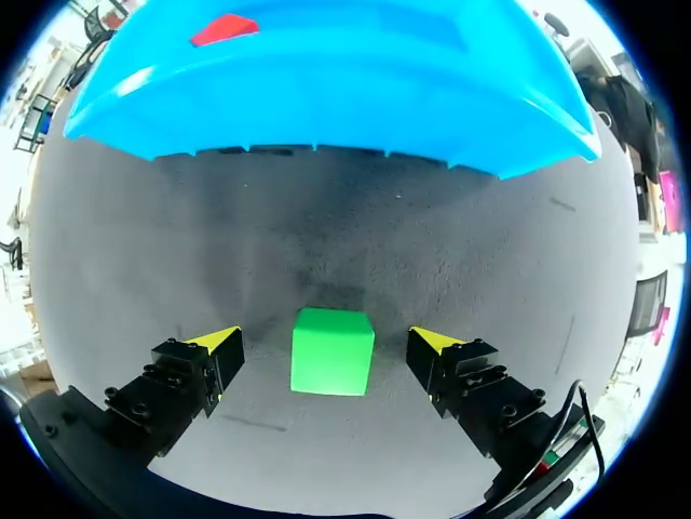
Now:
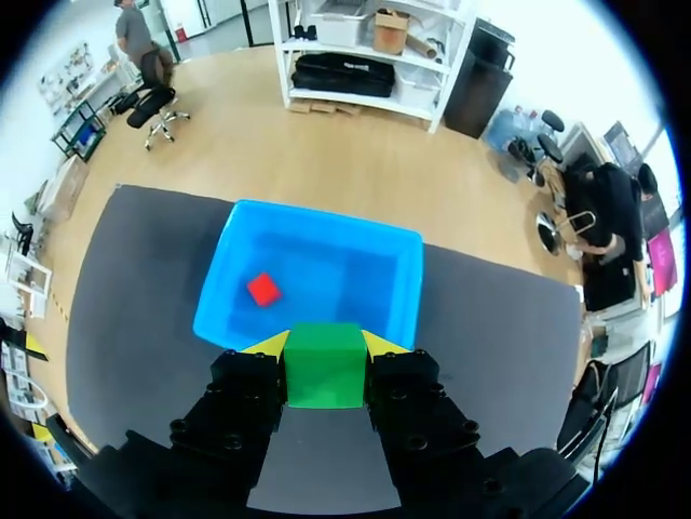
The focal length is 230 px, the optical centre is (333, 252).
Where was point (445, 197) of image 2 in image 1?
hidden
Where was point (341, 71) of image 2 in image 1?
out of view
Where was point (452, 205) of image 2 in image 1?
hidden
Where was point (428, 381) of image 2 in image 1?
on the gripper
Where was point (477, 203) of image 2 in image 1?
hidden
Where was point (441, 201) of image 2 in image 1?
hidden
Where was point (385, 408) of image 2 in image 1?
on the gripper
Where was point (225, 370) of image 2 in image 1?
on the gripper
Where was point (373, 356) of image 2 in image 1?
on the gripper
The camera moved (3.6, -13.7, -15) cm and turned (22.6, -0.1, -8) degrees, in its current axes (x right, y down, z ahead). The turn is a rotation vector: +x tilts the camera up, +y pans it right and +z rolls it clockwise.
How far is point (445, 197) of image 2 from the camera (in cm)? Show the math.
Same point in image 1: hidden, so can't triangulate
Depth: about 121.4 cm
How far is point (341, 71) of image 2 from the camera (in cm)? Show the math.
Same point in image 1: out of view, so can't triangulate
Depth: about 118.2 cm
